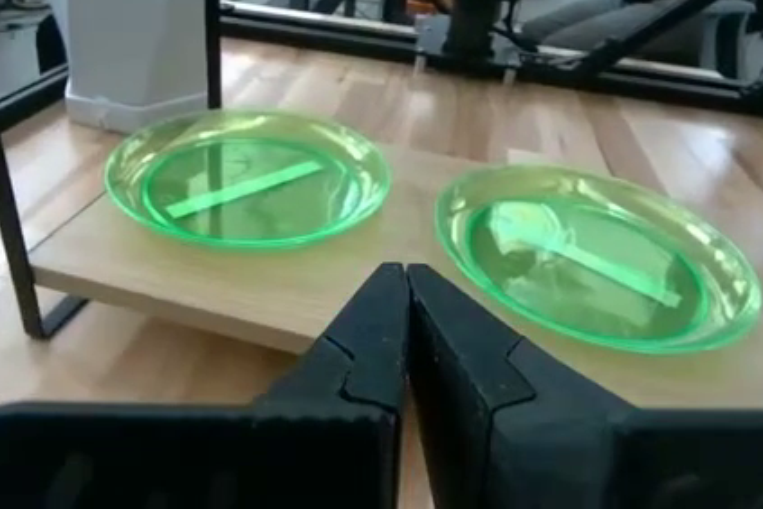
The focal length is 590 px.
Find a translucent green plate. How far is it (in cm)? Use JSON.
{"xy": [231, 177], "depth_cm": 35.1}
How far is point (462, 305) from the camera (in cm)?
8.4
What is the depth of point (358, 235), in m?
0.314
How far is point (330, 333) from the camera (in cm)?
7.5
